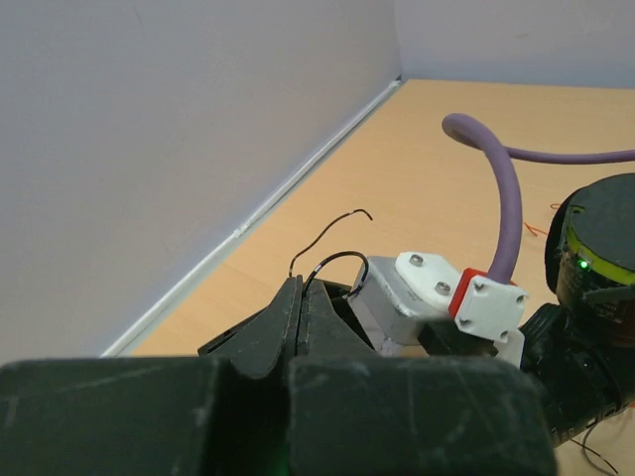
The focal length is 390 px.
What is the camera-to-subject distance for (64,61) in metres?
0.398

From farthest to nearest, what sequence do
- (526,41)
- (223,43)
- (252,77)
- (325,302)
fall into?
(526,41) > (252,77) > (223,43) > (325,302)

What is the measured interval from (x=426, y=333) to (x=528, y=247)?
390mm

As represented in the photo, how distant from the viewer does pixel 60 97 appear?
1.326 feet

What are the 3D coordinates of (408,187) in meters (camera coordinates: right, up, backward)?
(0.137, 0.087, -0.605)

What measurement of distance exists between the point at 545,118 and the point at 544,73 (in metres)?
0.147

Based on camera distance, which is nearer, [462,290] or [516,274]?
[462,290]

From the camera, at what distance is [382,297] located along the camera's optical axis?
158mm

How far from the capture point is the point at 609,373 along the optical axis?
181 millimetres

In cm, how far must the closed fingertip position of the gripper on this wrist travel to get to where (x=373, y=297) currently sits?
3.2

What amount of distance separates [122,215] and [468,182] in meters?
0.484

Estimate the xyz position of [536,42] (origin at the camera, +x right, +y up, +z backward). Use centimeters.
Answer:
(39.0, 36.4, -69.3)

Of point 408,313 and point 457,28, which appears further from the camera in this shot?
point 457,28

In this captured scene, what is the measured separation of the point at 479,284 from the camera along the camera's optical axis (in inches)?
5.09

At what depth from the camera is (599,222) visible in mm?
155

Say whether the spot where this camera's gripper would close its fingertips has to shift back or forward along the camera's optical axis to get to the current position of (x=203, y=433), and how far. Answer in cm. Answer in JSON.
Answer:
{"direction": "back", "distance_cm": 11.5}

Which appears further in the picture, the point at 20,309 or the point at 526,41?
the point at 526,41

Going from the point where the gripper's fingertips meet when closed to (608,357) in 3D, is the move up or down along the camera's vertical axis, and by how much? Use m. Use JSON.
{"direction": "down", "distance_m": 0.038}

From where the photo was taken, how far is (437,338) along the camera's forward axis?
0.451ft

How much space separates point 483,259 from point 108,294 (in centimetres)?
48.4

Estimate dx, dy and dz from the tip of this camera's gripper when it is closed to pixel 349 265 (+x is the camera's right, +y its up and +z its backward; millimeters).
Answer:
(46, -13, -375)

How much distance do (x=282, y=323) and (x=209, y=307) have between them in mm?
467

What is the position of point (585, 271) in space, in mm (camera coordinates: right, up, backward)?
(108, -11, -156)

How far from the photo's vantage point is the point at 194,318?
20.82 inches

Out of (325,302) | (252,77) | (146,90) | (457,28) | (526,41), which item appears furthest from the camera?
(457,28)

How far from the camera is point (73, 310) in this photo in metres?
0.481

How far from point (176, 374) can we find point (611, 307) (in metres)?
0.180
